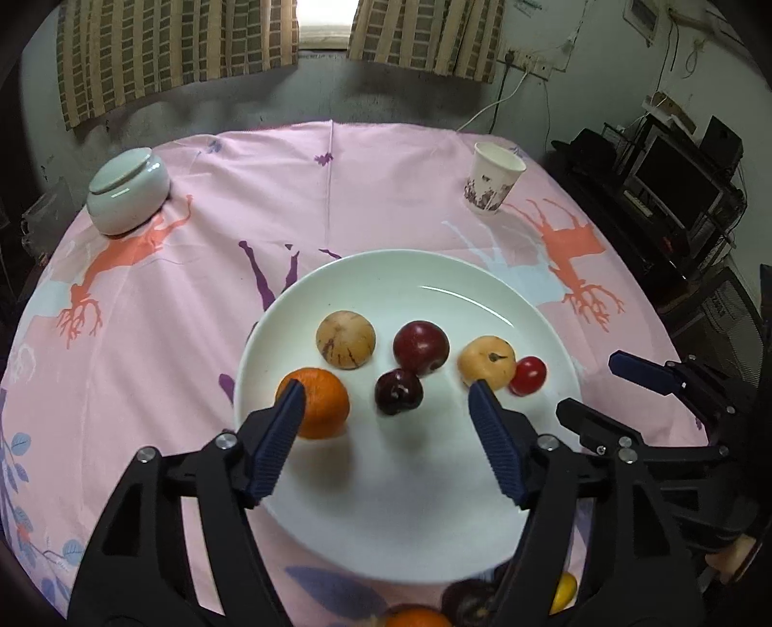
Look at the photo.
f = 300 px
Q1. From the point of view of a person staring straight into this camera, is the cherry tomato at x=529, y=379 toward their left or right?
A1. Left.

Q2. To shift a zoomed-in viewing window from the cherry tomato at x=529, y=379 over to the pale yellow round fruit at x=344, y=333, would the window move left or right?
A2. Left.

